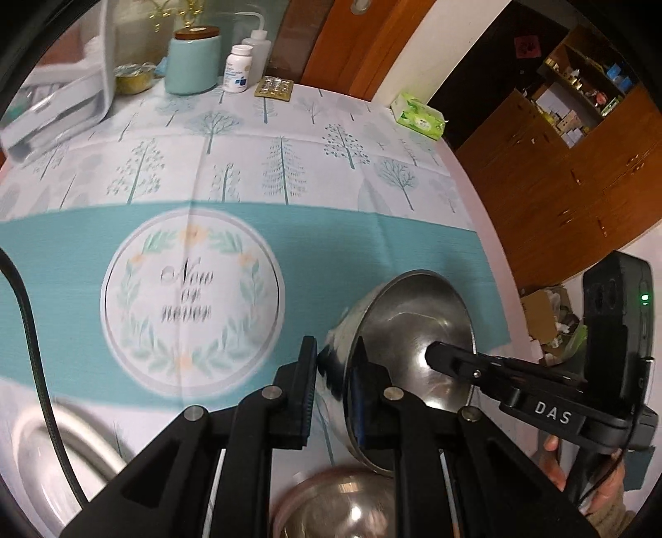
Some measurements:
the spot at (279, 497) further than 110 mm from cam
Yep
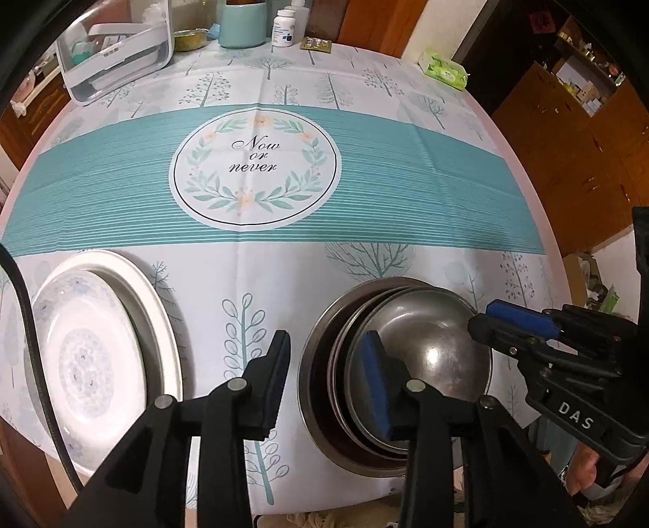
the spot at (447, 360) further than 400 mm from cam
Nope
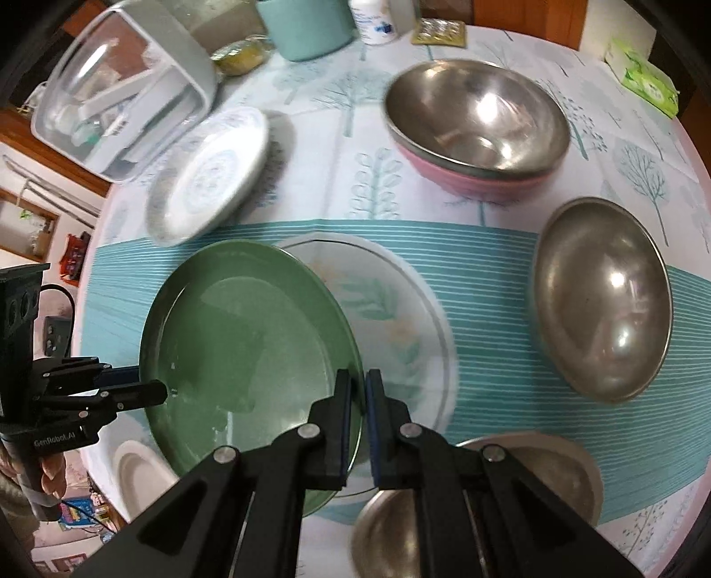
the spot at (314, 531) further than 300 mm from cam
Nope
